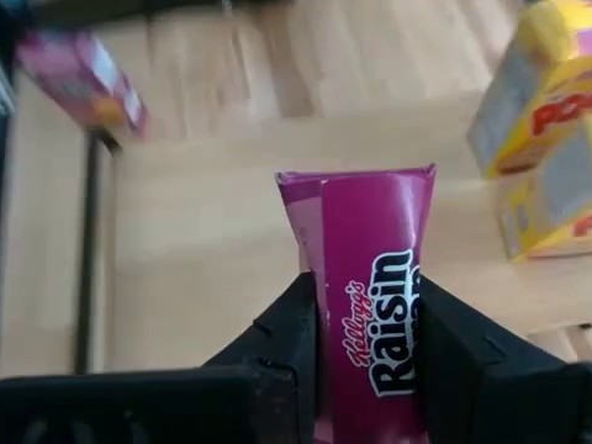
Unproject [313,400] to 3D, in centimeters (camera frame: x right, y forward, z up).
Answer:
(0.4, 7.8, -3.5)

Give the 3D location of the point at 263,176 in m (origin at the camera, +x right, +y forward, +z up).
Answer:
(-0.024, 0.311, 0.034)

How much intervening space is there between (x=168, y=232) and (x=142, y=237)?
1.9 centimetres

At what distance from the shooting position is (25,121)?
55.4 cm

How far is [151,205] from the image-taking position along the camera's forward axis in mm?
313

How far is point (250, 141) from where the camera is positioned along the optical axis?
12.73 inches

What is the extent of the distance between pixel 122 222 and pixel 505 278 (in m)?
0.278

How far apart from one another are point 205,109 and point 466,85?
33.5 centimetres

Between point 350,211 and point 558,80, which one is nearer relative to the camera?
point 350,211

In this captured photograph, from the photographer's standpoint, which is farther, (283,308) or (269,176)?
(269,176)

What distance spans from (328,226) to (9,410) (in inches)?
2.35

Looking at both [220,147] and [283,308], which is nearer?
[283,308]

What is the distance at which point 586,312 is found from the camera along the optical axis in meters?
0.249

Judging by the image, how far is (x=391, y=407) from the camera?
81mm

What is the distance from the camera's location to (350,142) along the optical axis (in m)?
0.313

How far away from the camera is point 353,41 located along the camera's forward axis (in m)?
0.540

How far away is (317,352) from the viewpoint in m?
0.081
